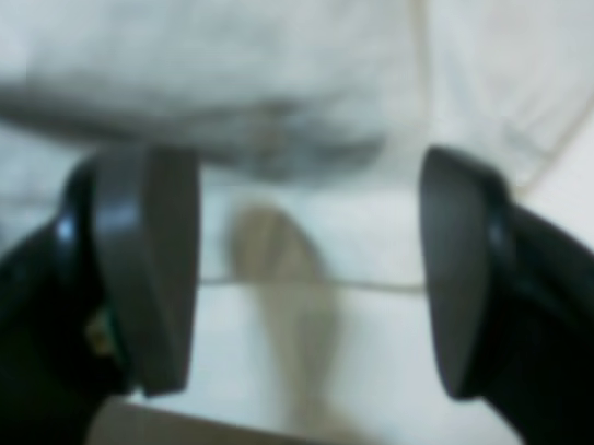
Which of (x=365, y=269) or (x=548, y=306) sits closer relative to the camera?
(x=548, y=306)

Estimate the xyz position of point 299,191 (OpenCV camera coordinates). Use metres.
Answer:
(0.001, -0.008, 0.166)

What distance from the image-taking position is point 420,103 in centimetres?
15.4

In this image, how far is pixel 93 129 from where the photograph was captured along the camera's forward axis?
0.504ft

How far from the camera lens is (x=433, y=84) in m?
0.152

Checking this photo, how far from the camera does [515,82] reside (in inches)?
5.95

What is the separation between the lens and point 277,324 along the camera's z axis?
18.2 centimetres

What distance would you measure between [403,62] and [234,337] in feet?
0.309

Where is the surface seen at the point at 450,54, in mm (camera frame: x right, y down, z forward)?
(38, -42, 150)

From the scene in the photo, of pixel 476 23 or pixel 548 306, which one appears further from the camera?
pixel 476 23

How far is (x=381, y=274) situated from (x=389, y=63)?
5.9 cm

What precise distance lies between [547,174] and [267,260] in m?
0.081

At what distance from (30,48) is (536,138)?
13.1cm

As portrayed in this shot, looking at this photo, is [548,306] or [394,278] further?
[394,278]

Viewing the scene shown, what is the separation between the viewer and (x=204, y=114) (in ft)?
0.507

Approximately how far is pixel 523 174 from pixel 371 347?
0.068 metres

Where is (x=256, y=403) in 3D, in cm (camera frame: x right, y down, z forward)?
(-1.3, 5.9, 19.4)

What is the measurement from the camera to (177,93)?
153 millimetres

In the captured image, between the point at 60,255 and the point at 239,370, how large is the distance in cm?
11.5

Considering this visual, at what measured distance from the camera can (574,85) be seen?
0.152 metres

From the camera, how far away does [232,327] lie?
7.21 inches
